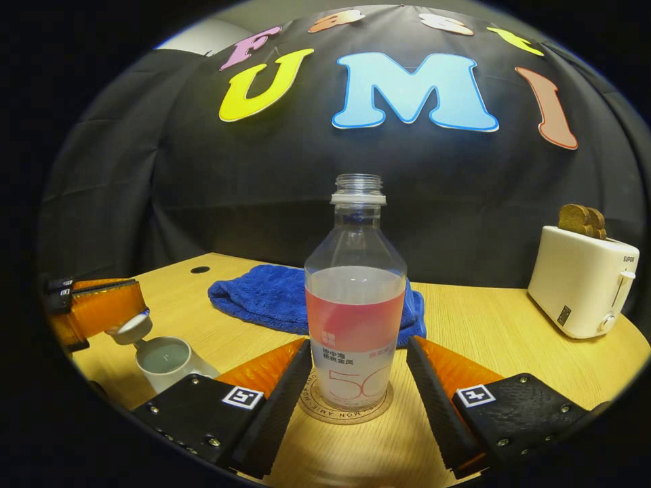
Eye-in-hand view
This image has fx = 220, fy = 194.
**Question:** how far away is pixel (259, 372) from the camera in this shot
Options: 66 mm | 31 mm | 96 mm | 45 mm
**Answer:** 96 mm

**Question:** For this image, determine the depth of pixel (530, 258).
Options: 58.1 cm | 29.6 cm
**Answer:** 29.6 cm

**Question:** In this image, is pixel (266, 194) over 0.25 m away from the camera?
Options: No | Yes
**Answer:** Yes

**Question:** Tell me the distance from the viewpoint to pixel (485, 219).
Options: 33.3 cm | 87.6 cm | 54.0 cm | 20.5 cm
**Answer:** 33.3 cm

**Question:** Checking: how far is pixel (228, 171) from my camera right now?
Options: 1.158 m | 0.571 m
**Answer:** 0.571 m

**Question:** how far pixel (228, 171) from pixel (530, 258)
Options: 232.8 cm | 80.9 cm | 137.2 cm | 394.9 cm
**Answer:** 80.9 cm

